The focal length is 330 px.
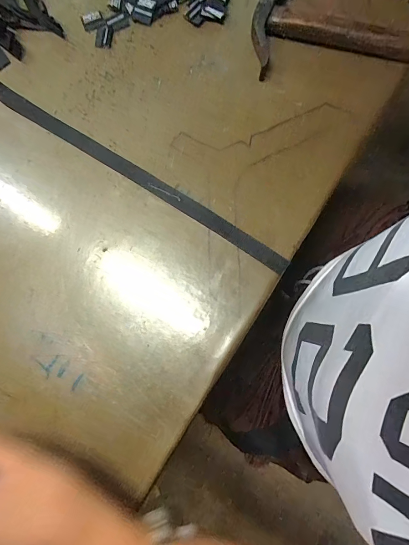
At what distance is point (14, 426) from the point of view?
28.9cm

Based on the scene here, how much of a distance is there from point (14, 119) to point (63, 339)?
9.62 inches

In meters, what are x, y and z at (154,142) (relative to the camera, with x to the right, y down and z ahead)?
(-0.053, -0.137, 0.352)

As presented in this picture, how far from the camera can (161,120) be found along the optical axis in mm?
358

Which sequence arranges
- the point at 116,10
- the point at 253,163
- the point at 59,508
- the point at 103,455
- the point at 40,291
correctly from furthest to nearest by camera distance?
the point at 116,10 → the point at 253,163 → the point at 40,291 → the point at 103,455 → the point at 59,508

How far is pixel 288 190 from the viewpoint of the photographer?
34.6cm

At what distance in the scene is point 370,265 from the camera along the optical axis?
0.268 metres

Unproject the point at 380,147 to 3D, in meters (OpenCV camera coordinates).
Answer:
(0.383, -0.273, 0.739)

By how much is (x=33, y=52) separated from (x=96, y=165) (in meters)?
0.166

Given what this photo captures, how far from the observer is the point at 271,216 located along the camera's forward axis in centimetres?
33.8

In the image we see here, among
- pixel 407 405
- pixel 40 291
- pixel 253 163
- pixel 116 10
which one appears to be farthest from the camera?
pixel 116 10

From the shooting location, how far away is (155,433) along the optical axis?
0.959 feet

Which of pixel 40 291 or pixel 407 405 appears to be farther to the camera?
pixel 40 291

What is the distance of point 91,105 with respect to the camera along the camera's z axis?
362 mm

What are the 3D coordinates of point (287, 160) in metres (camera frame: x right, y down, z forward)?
(0.086, -0.117, 0.352)

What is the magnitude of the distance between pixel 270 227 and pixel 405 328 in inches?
6.79

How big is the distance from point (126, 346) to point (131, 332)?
0.046ft

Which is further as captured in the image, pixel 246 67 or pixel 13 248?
pixel 246 67

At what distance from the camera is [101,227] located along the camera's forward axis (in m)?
0.335

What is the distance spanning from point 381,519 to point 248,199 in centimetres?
26.8

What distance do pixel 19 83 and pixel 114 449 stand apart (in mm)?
391

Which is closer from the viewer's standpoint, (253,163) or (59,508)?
(59,508)

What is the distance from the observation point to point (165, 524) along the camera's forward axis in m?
0.236
